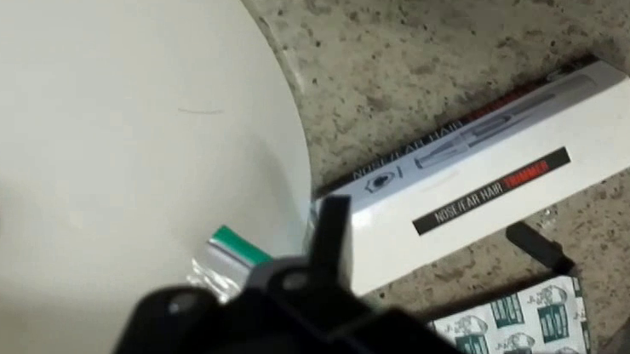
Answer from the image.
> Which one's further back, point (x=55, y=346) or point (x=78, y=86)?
point (x=55, y=346)
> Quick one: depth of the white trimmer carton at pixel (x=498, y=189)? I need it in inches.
10.8
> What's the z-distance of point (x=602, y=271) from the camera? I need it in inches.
13.7
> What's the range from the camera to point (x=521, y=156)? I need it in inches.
10.5
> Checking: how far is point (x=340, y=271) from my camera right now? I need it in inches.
5.1
